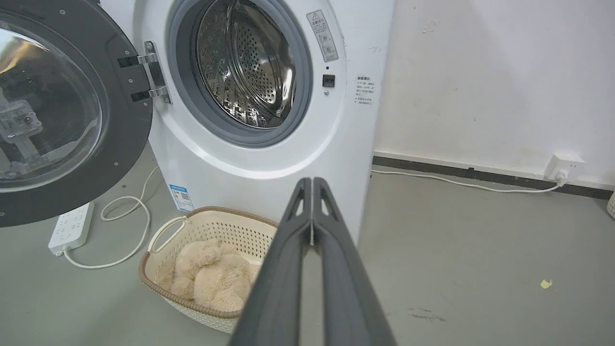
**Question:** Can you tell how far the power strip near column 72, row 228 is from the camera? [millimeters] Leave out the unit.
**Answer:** 746

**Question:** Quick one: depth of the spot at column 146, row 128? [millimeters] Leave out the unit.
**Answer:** 557

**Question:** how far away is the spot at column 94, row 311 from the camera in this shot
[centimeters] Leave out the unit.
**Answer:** 55.2

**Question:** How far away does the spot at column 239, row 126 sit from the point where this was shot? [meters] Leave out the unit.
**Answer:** 0.595

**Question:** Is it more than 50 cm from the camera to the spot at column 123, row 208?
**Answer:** Yes.

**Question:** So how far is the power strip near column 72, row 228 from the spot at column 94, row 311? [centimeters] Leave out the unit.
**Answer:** 35.4

